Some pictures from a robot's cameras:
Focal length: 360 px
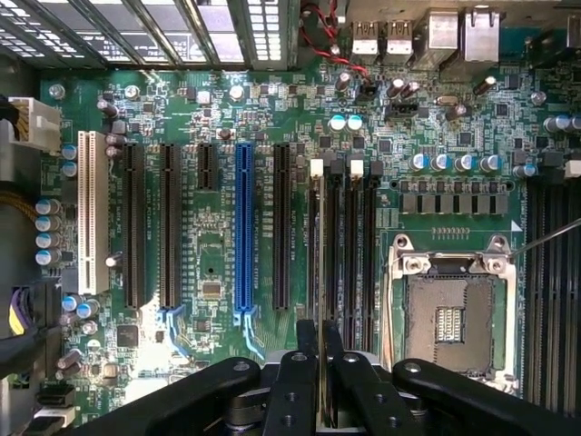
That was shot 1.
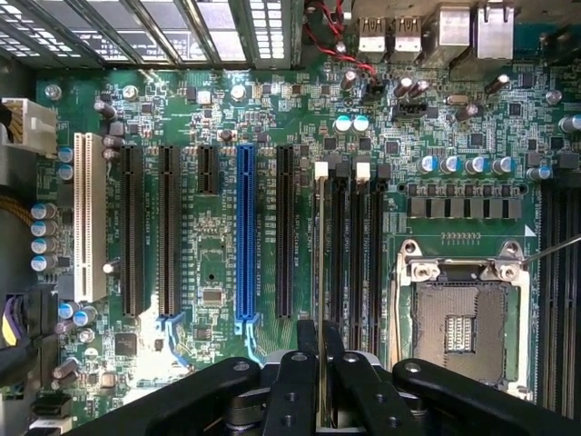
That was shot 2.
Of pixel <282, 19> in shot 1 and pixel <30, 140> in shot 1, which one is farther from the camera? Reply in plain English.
Pixel <30, 140> in shot 1 is further.

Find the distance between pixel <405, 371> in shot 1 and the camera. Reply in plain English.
Pixel <405, 371> in shot 1 sits about 0.100 m away.

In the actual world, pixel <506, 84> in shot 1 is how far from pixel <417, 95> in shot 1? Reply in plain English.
It's about 0.052 m.

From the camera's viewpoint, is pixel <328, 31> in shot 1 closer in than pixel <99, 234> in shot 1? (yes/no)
Yes

